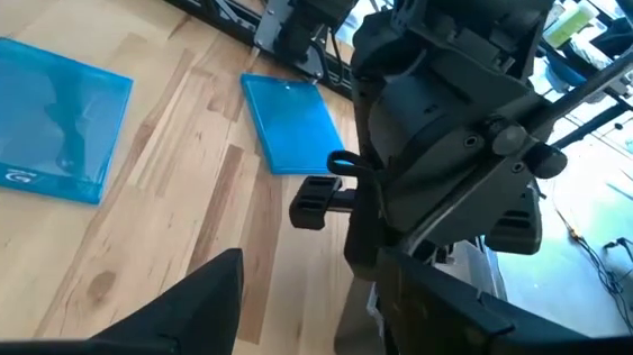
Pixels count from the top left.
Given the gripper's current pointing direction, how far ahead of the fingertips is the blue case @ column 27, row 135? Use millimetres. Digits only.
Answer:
245
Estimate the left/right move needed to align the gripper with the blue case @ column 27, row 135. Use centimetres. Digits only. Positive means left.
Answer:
25
